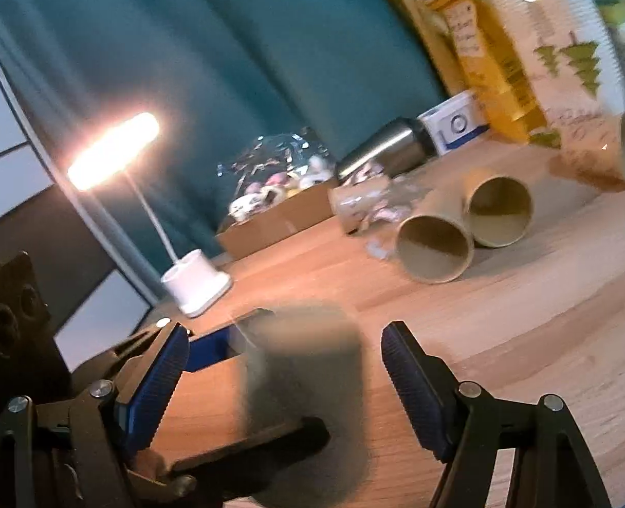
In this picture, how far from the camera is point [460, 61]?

Around 42.2 centimetres

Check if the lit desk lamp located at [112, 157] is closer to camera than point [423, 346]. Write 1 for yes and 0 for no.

0

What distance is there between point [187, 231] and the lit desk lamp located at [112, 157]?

Around 29.9 centimetres

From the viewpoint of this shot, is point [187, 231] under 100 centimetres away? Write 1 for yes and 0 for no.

1

